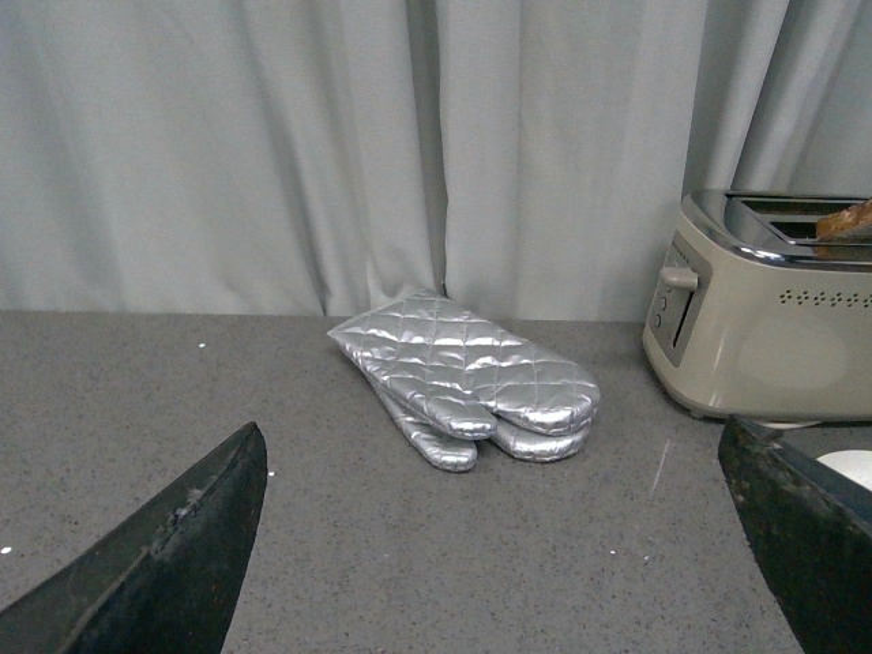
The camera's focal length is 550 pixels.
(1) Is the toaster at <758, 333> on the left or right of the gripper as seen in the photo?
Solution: right
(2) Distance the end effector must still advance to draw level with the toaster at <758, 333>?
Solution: 32.3 centimeters
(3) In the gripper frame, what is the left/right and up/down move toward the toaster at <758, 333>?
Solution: right: 26.7 centimeters and down: 16.3 centimeters
